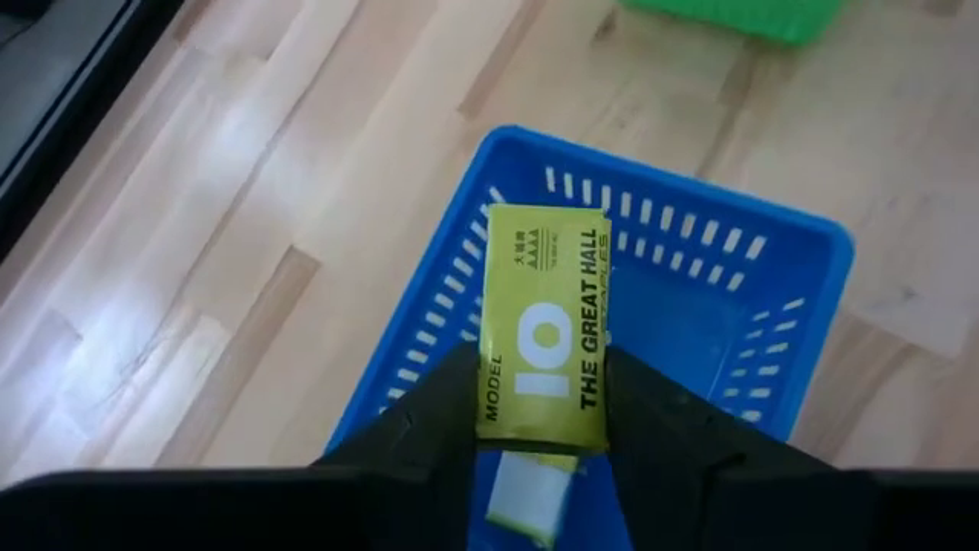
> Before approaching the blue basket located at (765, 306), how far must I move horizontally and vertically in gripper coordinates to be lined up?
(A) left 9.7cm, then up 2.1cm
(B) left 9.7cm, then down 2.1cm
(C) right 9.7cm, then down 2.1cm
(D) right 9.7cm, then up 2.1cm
C
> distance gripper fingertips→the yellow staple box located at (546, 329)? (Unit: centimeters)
1.5cm
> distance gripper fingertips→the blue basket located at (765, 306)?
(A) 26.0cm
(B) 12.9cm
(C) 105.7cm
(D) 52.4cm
B
